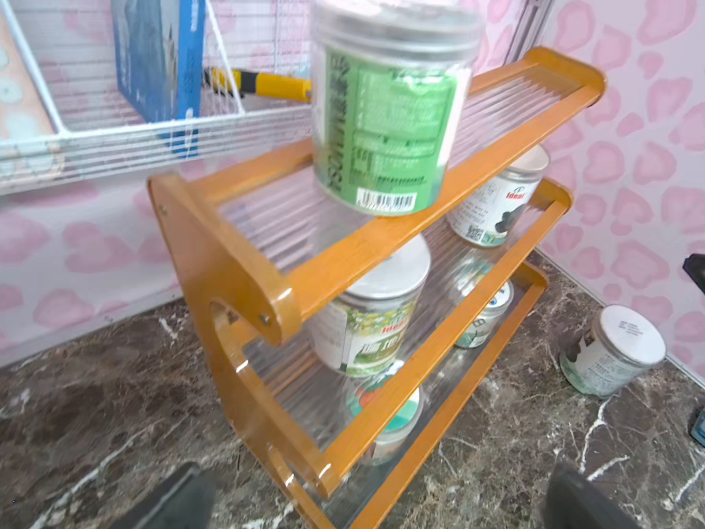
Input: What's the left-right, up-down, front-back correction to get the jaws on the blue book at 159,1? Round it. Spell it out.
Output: five inches left, five inches up, eight inches forward
